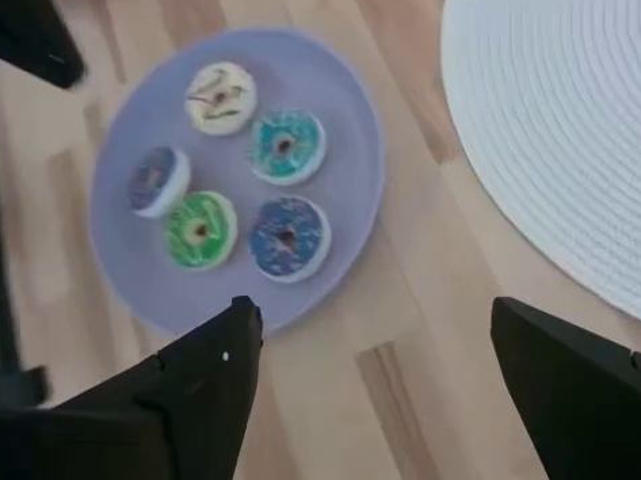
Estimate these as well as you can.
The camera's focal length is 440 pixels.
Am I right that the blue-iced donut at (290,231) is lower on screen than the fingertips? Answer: Nope
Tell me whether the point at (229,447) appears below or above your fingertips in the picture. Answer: Below
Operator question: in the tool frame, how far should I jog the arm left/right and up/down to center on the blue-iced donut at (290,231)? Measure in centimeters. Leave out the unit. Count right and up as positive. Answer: [-3.7, -2.9]
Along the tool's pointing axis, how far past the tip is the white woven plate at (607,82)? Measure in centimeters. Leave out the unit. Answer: 15.2
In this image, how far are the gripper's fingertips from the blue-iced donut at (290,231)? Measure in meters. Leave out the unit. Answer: 0.146
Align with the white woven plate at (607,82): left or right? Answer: right
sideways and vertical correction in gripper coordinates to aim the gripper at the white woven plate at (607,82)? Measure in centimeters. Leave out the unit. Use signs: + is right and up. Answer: [13.3, 5.1]
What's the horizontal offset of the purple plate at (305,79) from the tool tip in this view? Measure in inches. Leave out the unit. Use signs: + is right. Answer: -1.2
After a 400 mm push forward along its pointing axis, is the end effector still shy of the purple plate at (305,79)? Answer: Nope
